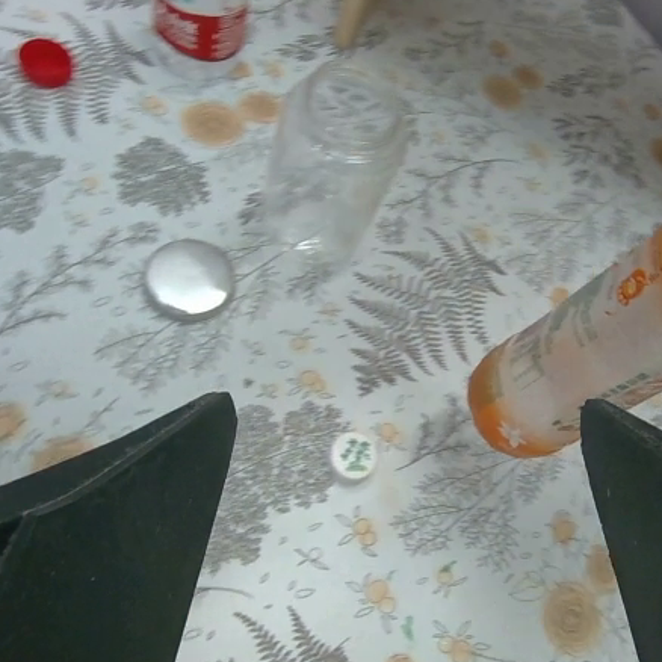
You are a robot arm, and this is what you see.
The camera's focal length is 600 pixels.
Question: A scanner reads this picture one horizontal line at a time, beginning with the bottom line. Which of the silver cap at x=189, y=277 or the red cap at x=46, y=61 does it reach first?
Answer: the silver cap

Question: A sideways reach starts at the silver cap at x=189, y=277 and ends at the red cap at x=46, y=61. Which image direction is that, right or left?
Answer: left

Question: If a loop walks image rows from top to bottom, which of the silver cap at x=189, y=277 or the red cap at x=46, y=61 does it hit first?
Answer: the red cap

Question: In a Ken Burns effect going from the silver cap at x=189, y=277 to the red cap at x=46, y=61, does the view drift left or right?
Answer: left

